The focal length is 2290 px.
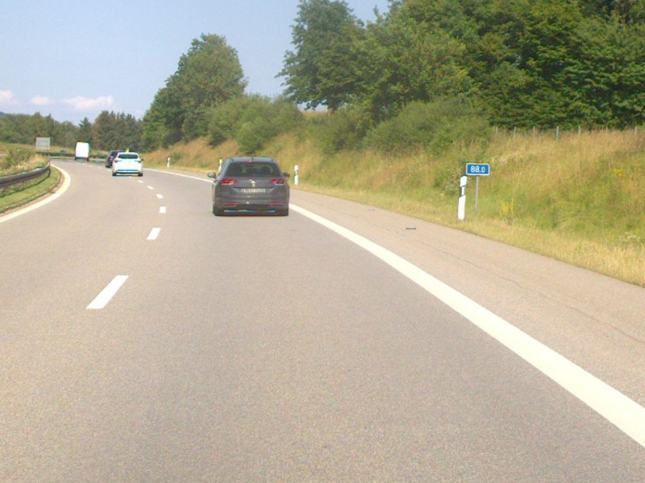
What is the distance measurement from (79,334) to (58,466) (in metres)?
8.07

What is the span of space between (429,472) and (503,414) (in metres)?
2.48

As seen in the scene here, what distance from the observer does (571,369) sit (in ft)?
55.3

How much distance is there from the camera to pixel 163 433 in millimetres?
12652

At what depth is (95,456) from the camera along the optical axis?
11.7 metres

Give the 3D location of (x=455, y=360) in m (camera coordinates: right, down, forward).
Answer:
(1.00, 0.89, 17.24)

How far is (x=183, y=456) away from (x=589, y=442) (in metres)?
2.26

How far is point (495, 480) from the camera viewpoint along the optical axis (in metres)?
10.9

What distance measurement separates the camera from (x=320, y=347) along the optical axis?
60.5 feet

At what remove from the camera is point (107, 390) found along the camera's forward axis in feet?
49.1

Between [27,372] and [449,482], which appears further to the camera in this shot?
[27,372]

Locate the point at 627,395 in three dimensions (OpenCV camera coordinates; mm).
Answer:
(1954, 981, 14706)

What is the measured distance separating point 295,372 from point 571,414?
313cm

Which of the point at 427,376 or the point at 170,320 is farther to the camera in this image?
the point at 170,320

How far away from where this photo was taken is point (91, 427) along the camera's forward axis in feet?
42.7

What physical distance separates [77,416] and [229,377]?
8.24 feet

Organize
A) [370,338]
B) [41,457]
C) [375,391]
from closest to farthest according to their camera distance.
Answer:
[41,457] → [375,391] → [370,338]

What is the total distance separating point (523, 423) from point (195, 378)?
10.7ft

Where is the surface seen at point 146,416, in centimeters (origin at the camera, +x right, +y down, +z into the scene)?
(-104, 102, 1351)

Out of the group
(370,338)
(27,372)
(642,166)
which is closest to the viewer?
(27,372)

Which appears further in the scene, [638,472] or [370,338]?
[370,338]

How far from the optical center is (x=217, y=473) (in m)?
11.1

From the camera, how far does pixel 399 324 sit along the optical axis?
20.5m
